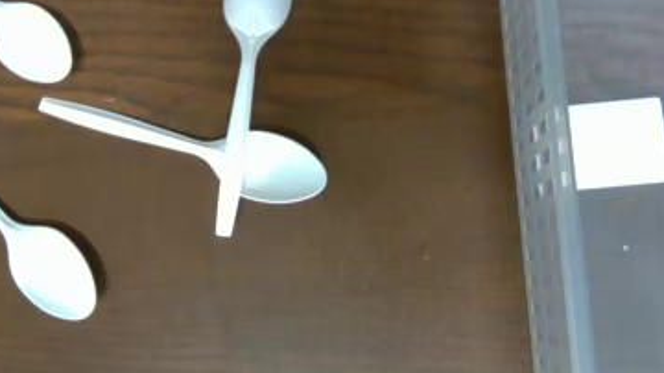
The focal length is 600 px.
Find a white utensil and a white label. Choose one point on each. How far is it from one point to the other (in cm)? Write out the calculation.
White utensil: at (48, 264), depth ≈ 31.9 cm
White label: at (618, 128), depth ≈ 31.3 cm
Difference in the image plane ≈ 31.0 cm
Depth difference = 31.9 − 31.3 = 0.6 cm
Straight-line distance = √(difference in the image plane² + depth difference²) = √(31.0² + 0.6²) = 31.0 cm
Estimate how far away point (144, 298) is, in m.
0.32
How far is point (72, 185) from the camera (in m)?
0.33
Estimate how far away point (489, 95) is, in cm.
32.1
